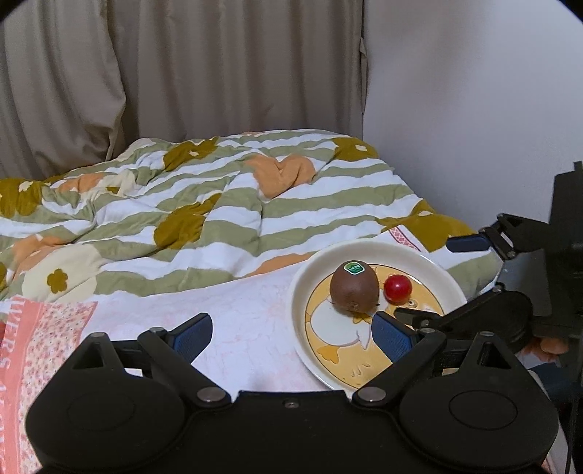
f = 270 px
From the camera, how far is point (117, 363)? (in centimetres) Return JSON. Answer: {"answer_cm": 6.9}
From the camera, how far is the small red tomato at (398, 287)? (in centimetres) Return JSON. Answer: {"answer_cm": 28.2}
From the camera, how far is the brown kiwi at (353, 287)? (in centimetres) Return JSON. Answer: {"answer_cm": 26.3}
From the camera, how far is point (472, 345)? (in centimetres) Return JSON. Answer: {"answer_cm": 8.0}
From the camera, how far is the white wall at (474, 108)? (in centimetres) Return JSON. Answer: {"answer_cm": 58.8}
From the camera, how far is point (511, 267)? (in centimetres) Return JSON. Answer: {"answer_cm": 15.8}
How far does the camera sit from the cream plate at (317, 265)? (in centimetres) Return JSON. Answer: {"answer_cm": 30.3}
